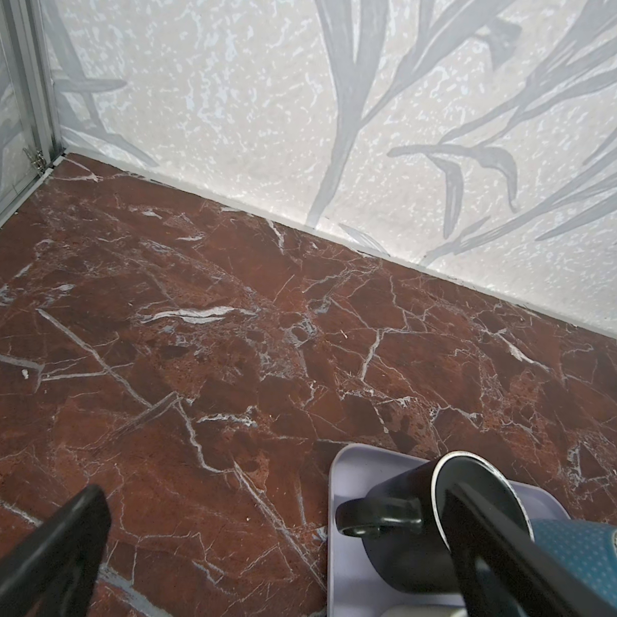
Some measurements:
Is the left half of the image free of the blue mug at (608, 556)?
Yes
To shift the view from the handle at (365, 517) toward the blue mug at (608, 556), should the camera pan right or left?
Right
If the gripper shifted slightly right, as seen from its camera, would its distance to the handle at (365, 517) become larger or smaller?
Smaller
